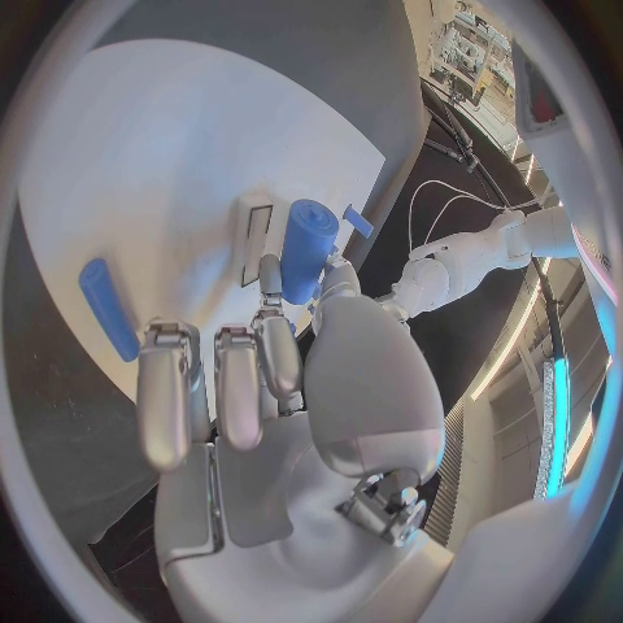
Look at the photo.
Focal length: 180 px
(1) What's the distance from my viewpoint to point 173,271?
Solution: The camera is 8.5cm from point 173,271.
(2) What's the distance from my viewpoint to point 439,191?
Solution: The camera is 47.2cm from point 439,191.
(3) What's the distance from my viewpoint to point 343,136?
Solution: The camera is 13.5cm from point 343,136.
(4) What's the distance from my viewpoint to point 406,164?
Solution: The camera is 38.8cm from point 406,164.
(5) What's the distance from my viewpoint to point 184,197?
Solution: The camera is 6.9cm from point 184,197.
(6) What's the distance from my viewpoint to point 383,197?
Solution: The camera is 37.8cm from point 383,197.
